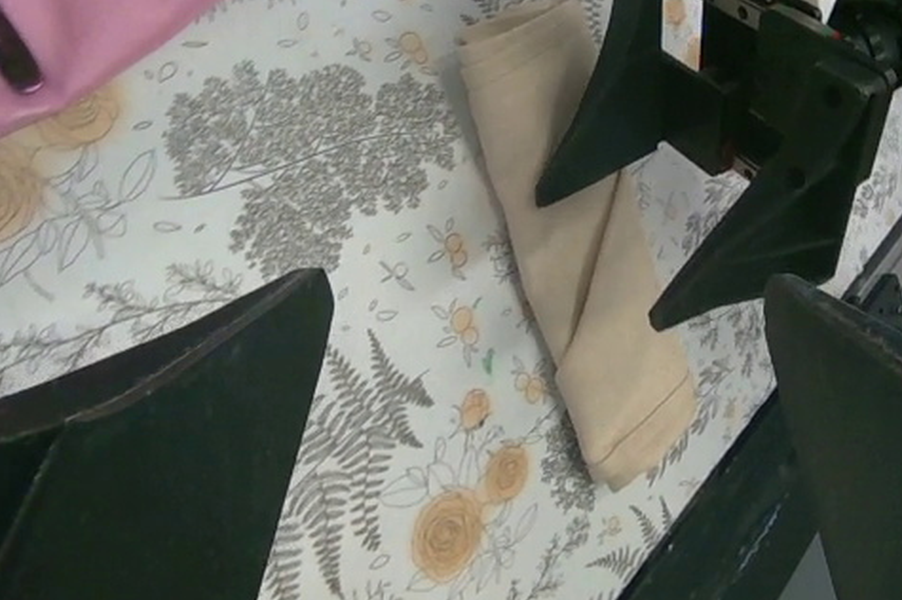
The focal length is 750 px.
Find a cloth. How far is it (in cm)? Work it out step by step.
Location: (589, 278)
Endpoints: (512, 12), (647, 469)
Apparent size = √((647 - 512)² + (469 - 12)²) = 477 px
Physical size ≈ 25.2 cm
Distance from the camera = focal length · physical size / apparent size = 750 · 25.2 / 477 = 39.6 cm
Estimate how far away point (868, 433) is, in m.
0.100
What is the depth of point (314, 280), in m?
0.143
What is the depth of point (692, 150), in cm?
36.6
